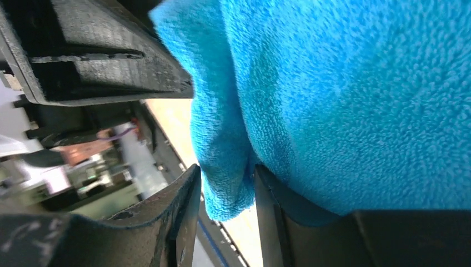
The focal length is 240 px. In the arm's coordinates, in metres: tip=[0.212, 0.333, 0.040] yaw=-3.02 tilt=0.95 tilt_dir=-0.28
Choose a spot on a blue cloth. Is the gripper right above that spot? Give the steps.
Blue cloth: at (332, 79)
Where the gripper would land: (229, 168)
Gap right in the image ≈ 0.050 m
Gap up in the image ≈ 0.068 m
Image right, in the arm's axes = (cos(yaw), sin(yaw)) = (cos(-3.02), sin(-3.02)) = (-0.993, -0.121)
Image up, in the arm's axes = (-sin(yaw), cos(yaw)) = (0.121, -0.993)
Move = gap right · image right + gap up · image up = 0.050 · (-0.993, -0.121) + 0.068 · (0.121, -0.993) = (-0.041, -0.074) m
Target = tip + move = (0.212, 0.333) + (-0.041, -0.074) = (0.171, 0.259) m
Distance to move = √((-0.041)² + (-0.074)²) = 0.085 m
Lined up (within 0.02 m)? 0.085 ≥ 0.02, so no
